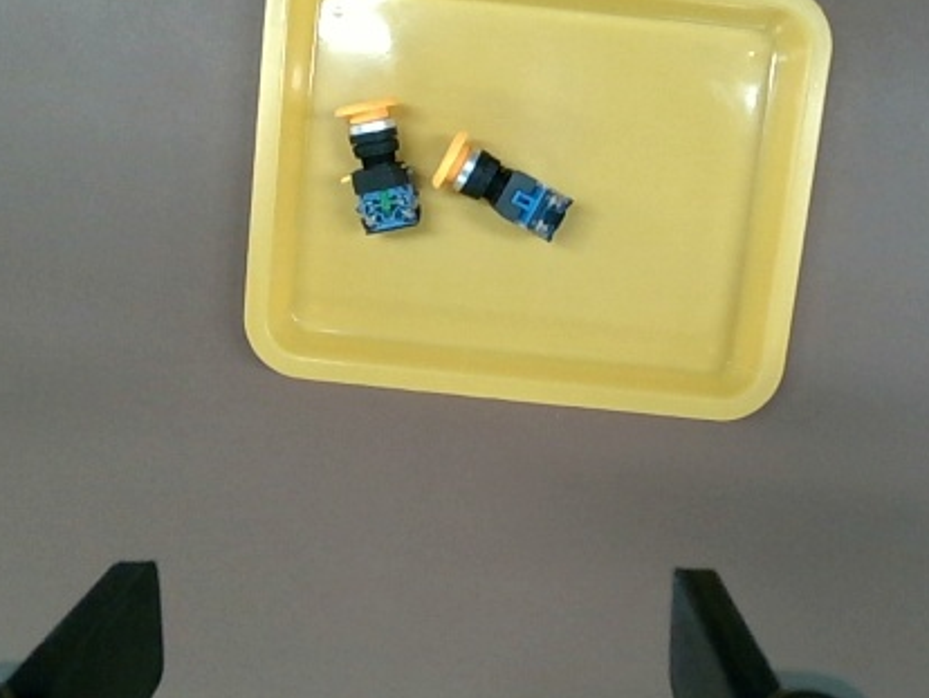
### How far should the end effector advance along its axis to be level with the yellow tray located at [678, 178]?
39.7 cm ahead.

### Which way should the end effector shift to line up with the yellow tray located at [678, 178], left or right?
Going by the photo, right.

### The yellow tray located at [678, 178]: does the gripper go up or down in its camera picture to point straight at it?
Shift up.

